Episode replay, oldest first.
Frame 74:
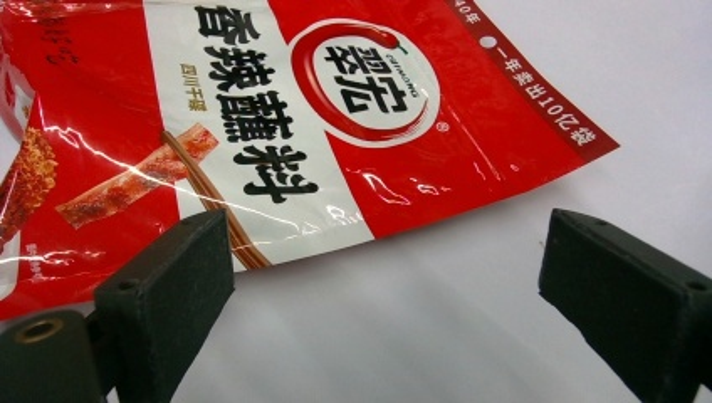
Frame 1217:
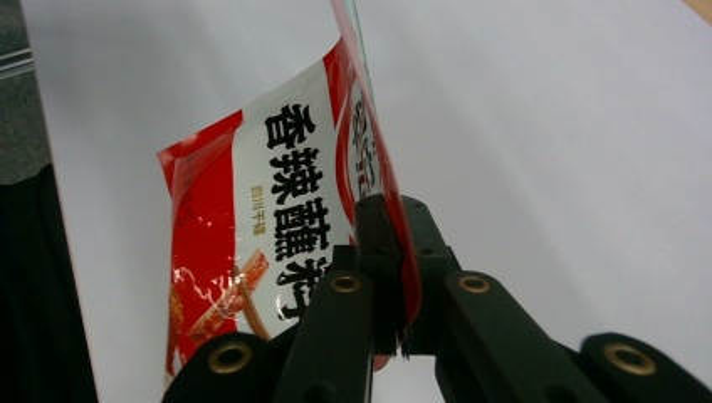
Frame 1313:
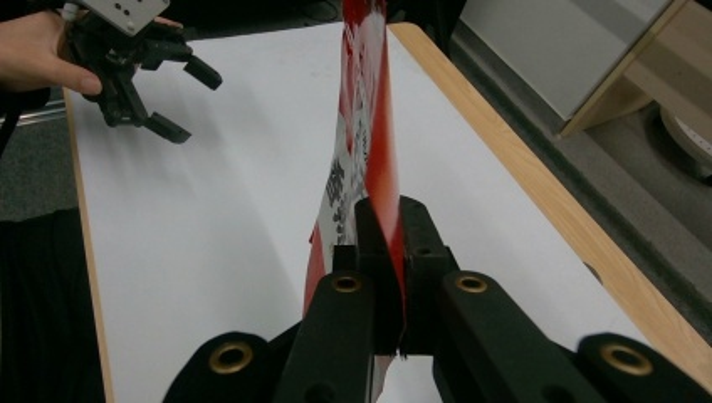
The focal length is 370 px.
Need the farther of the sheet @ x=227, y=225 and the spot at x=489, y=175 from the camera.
Probably the spot at x=489, y=175.

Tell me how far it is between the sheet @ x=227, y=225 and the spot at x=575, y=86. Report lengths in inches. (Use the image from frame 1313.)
They're about 58.4 in apart.

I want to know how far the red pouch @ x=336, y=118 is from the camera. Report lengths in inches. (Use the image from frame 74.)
I'd estimate 5.9 in.

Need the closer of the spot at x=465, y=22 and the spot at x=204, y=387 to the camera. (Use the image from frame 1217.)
That's the spot at x=204, y=387.

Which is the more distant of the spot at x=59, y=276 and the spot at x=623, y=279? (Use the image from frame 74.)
The spot at x=59, y=276 sits farther back.

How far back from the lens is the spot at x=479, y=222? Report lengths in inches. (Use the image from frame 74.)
Depth: 5.7 in.

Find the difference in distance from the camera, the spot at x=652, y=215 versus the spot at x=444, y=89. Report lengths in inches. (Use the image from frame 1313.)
The spot at x=652, y=215 is farther by 28.8 in.

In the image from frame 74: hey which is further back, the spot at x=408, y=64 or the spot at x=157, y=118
My answer is the spot at x=408, y=64.

